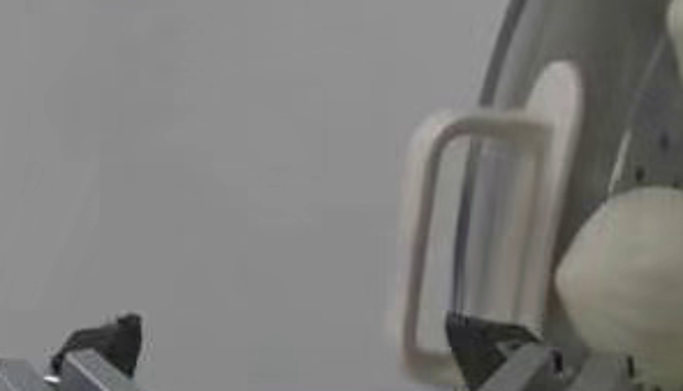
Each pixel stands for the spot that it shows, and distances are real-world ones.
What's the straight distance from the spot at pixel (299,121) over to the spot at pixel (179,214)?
Best guess: 120 mm.
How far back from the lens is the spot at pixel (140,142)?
Roughly 586 mm.
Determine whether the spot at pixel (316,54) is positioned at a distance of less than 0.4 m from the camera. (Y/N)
N.
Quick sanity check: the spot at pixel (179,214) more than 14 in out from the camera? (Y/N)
Y.
